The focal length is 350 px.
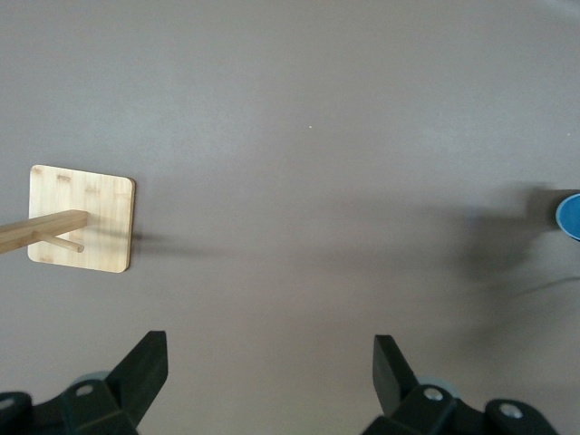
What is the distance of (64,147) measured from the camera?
56.1cm

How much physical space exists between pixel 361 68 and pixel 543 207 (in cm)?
39.5

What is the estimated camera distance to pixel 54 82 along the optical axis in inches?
21.45

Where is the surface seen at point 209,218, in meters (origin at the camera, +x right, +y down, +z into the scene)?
(-0.139, -0.004, 0.587)

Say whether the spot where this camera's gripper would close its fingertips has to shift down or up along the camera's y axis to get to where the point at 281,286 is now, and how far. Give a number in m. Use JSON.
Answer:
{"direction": "down", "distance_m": 0.051}

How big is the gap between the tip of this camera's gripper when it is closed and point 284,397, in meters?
0.545

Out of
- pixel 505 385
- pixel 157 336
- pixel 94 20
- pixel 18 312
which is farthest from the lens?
pixel 505 385

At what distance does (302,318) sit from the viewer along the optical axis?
0.620 meters

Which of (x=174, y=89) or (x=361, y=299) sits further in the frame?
(x=361, y=299)

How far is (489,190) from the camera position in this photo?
59.4cm

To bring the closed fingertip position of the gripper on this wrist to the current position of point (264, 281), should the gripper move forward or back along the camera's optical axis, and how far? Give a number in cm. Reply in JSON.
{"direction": "forward", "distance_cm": 44.2}

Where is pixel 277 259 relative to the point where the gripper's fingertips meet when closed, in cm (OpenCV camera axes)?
(-1.5, 0.3, 43.7)

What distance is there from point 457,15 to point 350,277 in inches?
17.89

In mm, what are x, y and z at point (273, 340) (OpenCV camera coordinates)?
(-35, 212, 625)

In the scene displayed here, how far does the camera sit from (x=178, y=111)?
1.830 feet

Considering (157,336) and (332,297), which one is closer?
(157,336)

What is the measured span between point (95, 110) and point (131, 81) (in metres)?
0.075

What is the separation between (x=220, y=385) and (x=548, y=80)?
2.509 ft

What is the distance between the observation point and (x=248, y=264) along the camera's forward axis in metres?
0.601

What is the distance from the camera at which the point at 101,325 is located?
24.05 inches

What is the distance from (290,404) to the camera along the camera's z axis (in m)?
0.646

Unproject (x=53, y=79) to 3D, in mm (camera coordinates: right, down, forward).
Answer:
(-373, -222, 544)

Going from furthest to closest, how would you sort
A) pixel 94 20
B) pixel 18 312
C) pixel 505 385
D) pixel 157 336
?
pixel 505 385, pixel 18 312, pixel 94 20, pixel 157 336

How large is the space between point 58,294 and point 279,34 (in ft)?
1.868

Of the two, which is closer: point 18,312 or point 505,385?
point 18,312

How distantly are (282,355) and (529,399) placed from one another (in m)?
0.478

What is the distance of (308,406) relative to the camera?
647 millimetres
